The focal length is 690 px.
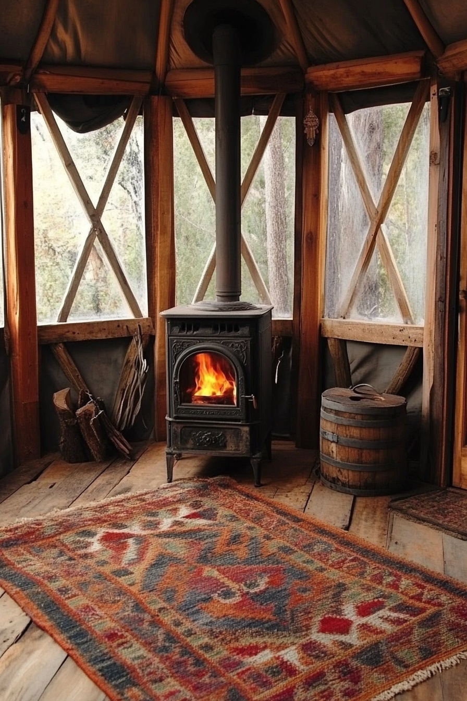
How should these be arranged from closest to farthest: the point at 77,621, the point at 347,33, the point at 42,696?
the point at 42,696, the point at 77,621, the point at 347,33

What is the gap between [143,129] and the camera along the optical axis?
4.85 metres

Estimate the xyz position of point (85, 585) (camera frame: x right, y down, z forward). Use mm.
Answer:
(-608, 966, 2824)

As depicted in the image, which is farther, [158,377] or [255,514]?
[158,377]

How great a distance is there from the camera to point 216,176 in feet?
13.8

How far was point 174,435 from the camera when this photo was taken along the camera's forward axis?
411cm

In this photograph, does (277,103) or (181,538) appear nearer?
(181,538)

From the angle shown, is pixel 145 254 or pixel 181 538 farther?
pixel 145 254

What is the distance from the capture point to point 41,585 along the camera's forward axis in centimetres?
283

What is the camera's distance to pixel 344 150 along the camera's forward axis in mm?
4645

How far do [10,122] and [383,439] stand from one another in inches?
118

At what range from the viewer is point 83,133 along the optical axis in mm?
4676

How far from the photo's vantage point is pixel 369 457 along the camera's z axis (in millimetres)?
3898

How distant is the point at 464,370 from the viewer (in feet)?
13.3

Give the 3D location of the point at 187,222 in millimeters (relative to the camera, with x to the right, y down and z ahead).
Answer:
(-332, -920, 4949)

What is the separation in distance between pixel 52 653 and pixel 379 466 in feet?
7.02

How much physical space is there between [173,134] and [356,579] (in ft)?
10.9

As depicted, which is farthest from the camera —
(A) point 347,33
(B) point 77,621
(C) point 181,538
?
(A) point 347,33

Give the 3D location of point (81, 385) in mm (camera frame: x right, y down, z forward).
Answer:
(-1065, 242, 4809)

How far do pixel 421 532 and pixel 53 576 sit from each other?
1770 millimetres

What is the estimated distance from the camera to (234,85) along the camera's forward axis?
13.5 ft

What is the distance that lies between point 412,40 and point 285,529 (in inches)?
118

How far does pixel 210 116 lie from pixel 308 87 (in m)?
0.71
